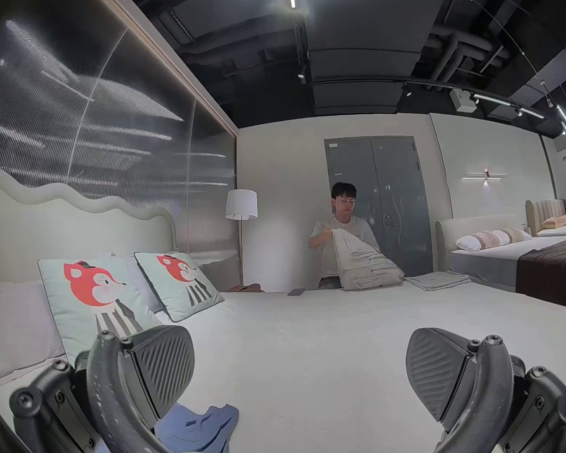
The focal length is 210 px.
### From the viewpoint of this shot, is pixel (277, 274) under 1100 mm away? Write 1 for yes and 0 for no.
0

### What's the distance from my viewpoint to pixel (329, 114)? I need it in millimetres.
It's about 2913 mm away.

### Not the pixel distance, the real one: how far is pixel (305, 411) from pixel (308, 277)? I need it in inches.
They're about 99.1 in apart.

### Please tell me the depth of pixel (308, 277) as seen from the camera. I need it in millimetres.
Estimated at 2750 mm.

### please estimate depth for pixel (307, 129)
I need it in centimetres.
Maybe 297.4 cm.

